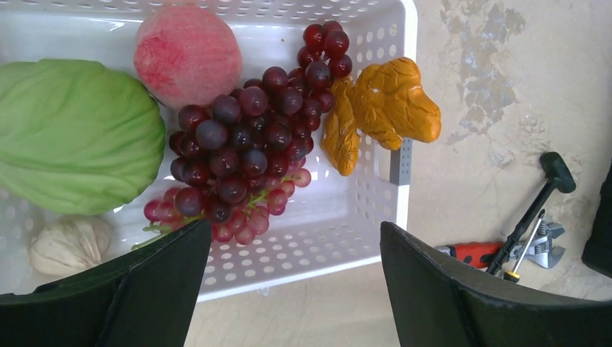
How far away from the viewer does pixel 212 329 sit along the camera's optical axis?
320mm

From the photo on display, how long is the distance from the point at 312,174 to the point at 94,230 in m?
0.189

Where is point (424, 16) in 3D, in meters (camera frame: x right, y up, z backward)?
(0.119, 0.164, -0.320)

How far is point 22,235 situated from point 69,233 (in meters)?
0.026

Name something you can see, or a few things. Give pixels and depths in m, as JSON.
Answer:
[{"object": "hammer", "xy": [552, 180], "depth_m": 0.427}, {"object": "red-handled screwdriver", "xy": [473, 253], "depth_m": 0.407}, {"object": "wrench", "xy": [543, 242], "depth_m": 0.454}, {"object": "green cabbage", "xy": [72, 134], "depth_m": 0.167}]

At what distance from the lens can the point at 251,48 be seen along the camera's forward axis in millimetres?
267

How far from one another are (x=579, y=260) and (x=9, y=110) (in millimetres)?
733

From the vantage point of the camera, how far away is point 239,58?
0.222 metres

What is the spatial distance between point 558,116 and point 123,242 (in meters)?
0.546

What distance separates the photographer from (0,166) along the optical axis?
16.6 centimetres

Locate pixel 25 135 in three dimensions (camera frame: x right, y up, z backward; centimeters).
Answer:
(-14.8, 2.0, -16.0)

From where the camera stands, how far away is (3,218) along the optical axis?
0.638ft

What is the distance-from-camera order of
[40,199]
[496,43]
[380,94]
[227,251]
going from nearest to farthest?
1. [40,199]
2. [380,94]
3. [227,251]
4. [496,43]

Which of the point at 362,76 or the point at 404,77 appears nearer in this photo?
the point at 404,77

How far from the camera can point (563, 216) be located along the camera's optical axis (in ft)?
1.568

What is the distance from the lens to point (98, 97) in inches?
6.90

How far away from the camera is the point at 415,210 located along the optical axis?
37.5 centimetres

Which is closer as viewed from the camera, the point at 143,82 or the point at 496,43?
the point at 143,82
